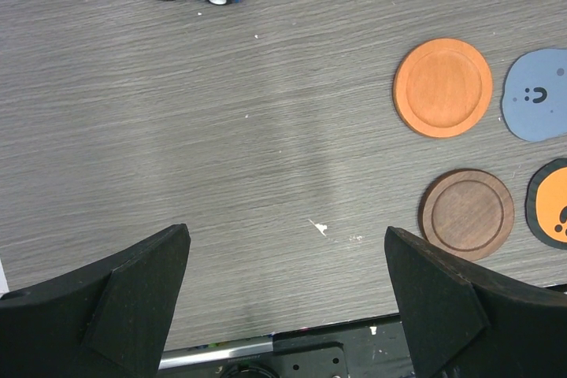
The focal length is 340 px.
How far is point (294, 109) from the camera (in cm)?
31.8
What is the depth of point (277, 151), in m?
0.323
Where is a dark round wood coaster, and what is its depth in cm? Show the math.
Location: (467, 216)
Endpoints: (426, 193), (509, 231)
Size in pixels = √((509 - 426)² + (231 - 193)²) = 91 px
Physical size ≈ 9.0 cm
Depth = focal length · physical size / size in pixels = 340 · 9.0 / 91 = 33.6 cm
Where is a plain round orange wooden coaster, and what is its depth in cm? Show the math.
Location: (443, 84)
Endpoints: (407, 124), (479, 52)
Size in pixels = √((479 - 407)² + (124 - 52)²) = 102 px
Physical size ≈ 9.1 cm
Depth = focal length · physical size / size in pixels = 340 · 9.1 / 102 = 30.3 cm
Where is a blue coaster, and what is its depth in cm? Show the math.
Location: (548, 94)
Endpoints: (547, 49), (547, 138)
Size in pixels = 138 - 49 = 89 px
Physical size ≈ 8.2 cm
Depth = focal length · physical size / size in pixels = 340 · 8.2 / 89 = 31.3 cm
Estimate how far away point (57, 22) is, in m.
0.311
